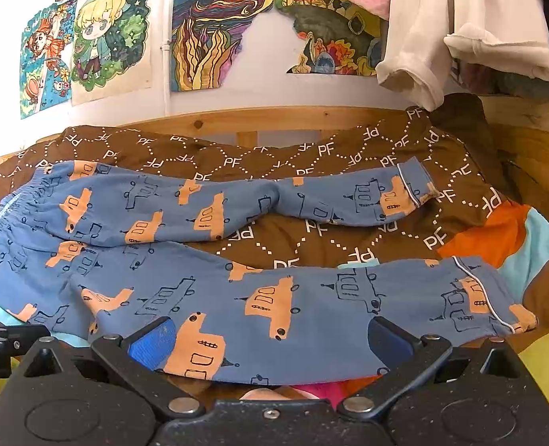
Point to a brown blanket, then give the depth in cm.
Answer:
(347, 232), 29.6 cm

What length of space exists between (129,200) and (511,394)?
0.340 metres

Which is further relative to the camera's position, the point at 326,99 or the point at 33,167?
the point at 326,99

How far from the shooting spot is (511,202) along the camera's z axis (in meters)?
0.242

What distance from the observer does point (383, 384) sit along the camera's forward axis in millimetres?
61

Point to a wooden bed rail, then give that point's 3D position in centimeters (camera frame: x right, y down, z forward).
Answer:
(269, 118), at (-1.2, -23.6, 64.9)

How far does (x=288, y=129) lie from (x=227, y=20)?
351 millimetres

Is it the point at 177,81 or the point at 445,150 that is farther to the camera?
the point at 177,81

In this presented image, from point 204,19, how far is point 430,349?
32.98 inches

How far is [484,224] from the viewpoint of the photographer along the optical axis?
246 millimetres

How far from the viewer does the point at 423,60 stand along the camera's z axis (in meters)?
0.367

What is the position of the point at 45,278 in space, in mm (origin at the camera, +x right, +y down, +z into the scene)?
(-198, 42, 200)

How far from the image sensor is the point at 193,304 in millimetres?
199

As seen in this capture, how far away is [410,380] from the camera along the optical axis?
6.2cm

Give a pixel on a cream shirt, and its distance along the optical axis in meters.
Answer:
[464,34], 0.286 meters

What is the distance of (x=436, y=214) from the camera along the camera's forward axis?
11.29 inches

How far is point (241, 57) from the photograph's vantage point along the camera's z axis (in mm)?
672

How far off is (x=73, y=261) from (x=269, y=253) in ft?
0.605

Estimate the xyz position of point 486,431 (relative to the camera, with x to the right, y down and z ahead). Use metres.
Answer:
(0.043, 0.040, 0.037)

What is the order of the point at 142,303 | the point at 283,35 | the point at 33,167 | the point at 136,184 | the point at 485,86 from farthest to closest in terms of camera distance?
1. the point at 283,35
2. the point at 485,86
3. the point at 33,167
4. the point at 136,184
5. the point at 142,303
